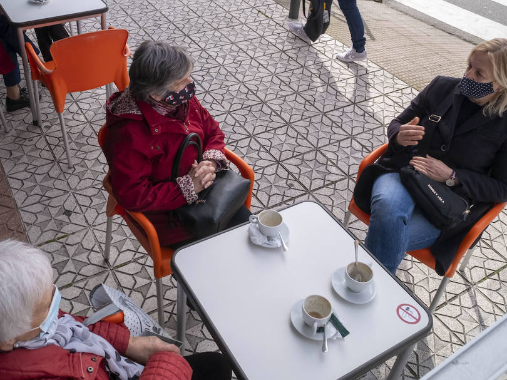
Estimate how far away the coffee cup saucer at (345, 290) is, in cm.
185.7
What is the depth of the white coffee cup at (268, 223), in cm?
207.0
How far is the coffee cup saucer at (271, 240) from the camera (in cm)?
207.6
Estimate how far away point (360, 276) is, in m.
1.878
